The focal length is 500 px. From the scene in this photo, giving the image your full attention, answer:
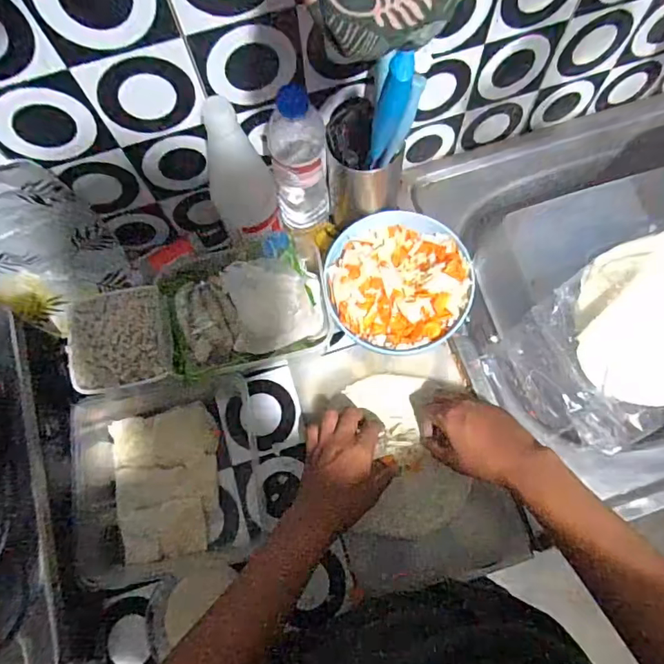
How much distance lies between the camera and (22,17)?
1.227ft

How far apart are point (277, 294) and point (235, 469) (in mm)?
237

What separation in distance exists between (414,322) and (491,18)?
12.73 inches

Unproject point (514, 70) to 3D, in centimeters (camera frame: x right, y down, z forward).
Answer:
(21.7, -31.0, 58.8)

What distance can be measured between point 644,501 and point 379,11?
58.4 centimetres

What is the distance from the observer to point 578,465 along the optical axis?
1.874 ft

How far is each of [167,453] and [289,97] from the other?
1.357 ft

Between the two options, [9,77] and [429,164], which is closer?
[9,77]

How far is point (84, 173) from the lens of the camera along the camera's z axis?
0.528 metres

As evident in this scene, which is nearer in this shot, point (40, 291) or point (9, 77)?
point (9, 77)

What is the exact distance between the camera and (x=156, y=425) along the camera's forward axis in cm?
59.8

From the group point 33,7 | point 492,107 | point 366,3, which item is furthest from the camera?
point 492,107

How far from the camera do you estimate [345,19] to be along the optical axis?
0.218 meters

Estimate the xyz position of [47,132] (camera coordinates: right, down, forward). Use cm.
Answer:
(-26.9, -18.8, 46.8)

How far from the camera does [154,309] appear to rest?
1.911ft

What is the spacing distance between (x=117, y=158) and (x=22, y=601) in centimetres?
46.4

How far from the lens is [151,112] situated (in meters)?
0.483

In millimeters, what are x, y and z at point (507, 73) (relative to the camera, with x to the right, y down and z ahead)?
(208, -306, 587)

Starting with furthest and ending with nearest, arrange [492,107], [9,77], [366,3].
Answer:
[492,107], [9,77], [366,3]

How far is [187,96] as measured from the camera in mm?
484

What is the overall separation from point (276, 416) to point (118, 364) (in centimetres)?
19.3

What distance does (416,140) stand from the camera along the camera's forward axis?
65.2cm

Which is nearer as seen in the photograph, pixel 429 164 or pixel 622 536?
pixel 622 536
